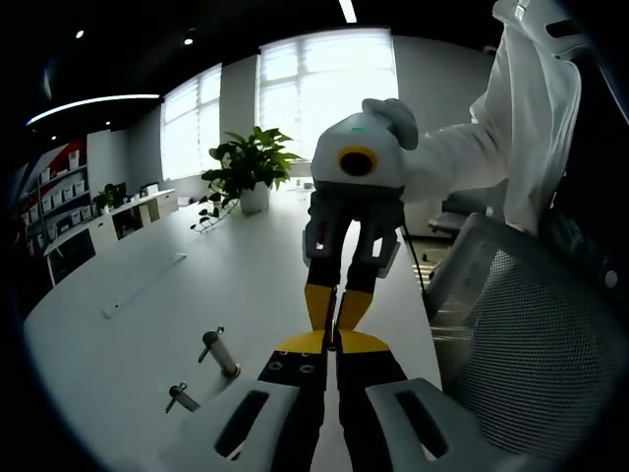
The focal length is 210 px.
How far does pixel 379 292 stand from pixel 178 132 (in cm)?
408.8

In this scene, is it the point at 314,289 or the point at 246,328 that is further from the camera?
the point at 246,328

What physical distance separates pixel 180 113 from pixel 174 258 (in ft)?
12.320

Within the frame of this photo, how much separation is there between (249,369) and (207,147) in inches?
134.82

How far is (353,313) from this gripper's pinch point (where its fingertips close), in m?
0.030

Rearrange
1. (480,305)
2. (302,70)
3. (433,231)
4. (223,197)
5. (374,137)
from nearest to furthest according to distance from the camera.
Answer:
1. (374,137)
2. (480,305)
3. (223,197)
4. (433,231)
5. (302,70)

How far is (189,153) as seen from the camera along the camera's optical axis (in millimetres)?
2733

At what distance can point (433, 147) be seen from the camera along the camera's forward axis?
220mm

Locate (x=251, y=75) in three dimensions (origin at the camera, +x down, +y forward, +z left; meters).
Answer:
(-2.206, 1.999, 1.030)

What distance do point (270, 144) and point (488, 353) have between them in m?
0.898

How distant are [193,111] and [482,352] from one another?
4033 mm

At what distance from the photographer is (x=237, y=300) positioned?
1.055 feet

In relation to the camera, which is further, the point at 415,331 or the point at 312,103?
the point at 312,103

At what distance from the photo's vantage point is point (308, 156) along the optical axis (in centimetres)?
239.6

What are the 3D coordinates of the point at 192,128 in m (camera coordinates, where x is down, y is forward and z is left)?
(-1.860, 2.555, 2.264)

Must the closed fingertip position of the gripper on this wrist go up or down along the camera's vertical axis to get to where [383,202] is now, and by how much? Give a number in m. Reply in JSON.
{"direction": "up", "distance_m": 0.091}

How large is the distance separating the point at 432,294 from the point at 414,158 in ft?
0.718

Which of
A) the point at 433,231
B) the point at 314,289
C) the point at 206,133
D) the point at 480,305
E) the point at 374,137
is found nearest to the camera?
the point at 374,137

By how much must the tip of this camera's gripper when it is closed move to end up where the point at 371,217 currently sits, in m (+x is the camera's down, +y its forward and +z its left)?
(-0.077, 0.055, -0.033)

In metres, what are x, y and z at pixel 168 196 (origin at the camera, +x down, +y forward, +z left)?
(-0.653, 2.393, 2.382)

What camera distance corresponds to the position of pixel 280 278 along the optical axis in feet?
1.261

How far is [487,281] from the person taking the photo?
0.222 m

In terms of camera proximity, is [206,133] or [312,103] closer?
[312,103]

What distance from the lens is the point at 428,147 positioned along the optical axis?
22.0cm

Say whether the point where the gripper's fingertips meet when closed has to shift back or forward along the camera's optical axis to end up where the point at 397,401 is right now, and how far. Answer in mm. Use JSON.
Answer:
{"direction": "back", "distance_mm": 69}

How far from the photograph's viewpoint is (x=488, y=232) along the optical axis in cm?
22.5

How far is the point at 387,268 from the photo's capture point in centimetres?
15.5
